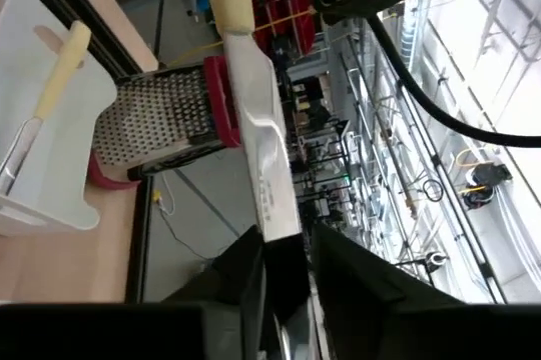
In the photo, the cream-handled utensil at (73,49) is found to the left of the gripper.
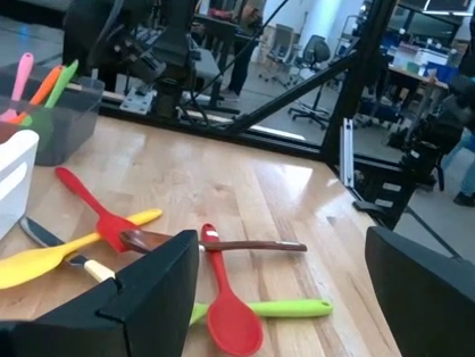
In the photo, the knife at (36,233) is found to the left of the gripper.
